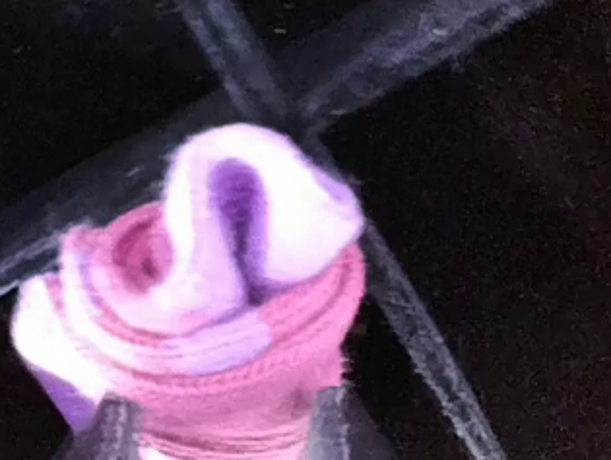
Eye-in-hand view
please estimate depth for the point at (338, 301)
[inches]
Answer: 3.4 in
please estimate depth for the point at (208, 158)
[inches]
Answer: 3.0 in
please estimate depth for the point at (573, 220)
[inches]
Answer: 6.2 in
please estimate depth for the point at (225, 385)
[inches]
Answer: 3.3 in
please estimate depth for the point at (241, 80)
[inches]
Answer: 3.3 in
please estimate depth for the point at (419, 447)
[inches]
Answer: 5.3 in
